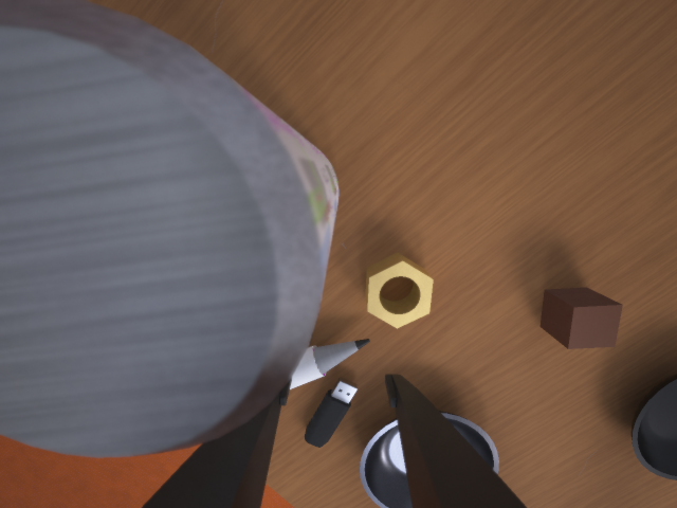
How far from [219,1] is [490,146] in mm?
143

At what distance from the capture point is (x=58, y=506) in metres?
1.200

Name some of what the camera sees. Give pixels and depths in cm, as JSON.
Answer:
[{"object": "nut", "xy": [406, 305], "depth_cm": 16.6}, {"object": "cube", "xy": [581, 318], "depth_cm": 15.1}, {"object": "can", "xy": [145, 237], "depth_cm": 3.0}, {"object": "USB stick", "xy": [330, 413], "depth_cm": 18.5}]

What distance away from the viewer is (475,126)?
0.151 m

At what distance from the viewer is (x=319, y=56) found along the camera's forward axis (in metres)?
0.144

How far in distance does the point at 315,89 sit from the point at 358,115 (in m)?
0.024

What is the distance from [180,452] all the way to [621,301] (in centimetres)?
138.4

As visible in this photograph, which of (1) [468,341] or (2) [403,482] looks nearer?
(1) [468,341]

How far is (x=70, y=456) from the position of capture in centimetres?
113.3

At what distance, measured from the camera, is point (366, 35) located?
141mm

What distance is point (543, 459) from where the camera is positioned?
204mm

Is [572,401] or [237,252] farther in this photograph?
[572,401]

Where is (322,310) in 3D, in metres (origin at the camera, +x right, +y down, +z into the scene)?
(-0.009, 0.033, 0.178)

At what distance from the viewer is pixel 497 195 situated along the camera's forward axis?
159 millimetres

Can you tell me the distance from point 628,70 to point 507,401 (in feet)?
0.612

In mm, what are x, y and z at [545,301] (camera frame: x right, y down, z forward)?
(116, 26, 172)

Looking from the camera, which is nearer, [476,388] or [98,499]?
[476,388]

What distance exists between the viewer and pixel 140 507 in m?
1.194
